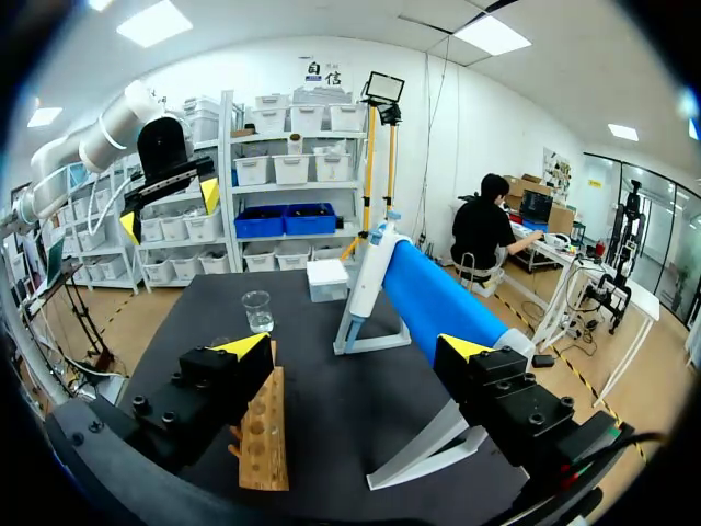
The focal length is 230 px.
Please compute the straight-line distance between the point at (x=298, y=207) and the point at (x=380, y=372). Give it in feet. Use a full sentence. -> Taking depth into account, the point at (x=298, y=207) and the point at (x=380, y=372) are 6.7 feet apart.
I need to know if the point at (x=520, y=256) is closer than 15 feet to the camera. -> Yes
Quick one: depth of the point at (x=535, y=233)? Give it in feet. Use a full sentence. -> The point at (x=535, y=233) is at a depth of 4.3 feet.
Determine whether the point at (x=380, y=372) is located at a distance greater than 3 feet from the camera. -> No
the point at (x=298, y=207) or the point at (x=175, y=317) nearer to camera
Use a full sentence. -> Looking at the point at (x=298, y=207) and the point at (x=175, y=317), what sits nearer the lens is the point at (x=175, y=317).
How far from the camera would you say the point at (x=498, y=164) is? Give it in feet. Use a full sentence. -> The depth of the point at (x=498, y=164) is 8.4 feet.
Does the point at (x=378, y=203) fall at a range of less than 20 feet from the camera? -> Yes
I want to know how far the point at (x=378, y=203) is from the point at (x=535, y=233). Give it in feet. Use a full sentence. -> Measured in 3D, the distance from the point at (x=378, y=203) to the point at (x=535, y=233) is 5.2 feet.
